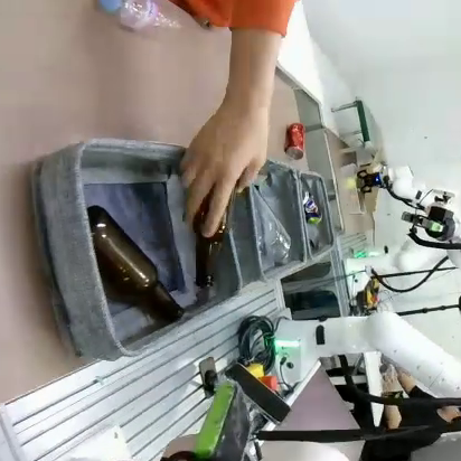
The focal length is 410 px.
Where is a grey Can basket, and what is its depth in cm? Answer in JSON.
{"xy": [59, 179], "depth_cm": 33.9}
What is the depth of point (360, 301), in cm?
242.1
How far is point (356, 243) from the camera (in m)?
2.704
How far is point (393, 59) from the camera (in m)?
3.359
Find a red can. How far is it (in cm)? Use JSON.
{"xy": [297, 131], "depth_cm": 117.5}
